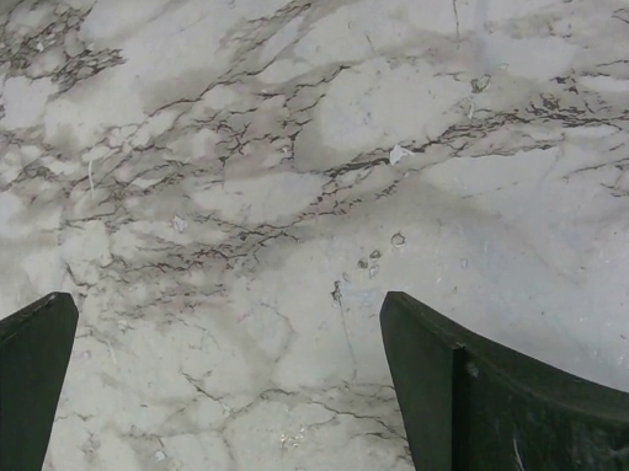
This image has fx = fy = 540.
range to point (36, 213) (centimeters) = 34.1
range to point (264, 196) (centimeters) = 26.6
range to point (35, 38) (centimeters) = 36.5
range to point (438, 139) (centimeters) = 23.3
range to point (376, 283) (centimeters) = 23.7
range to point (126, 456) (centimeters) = 28.3
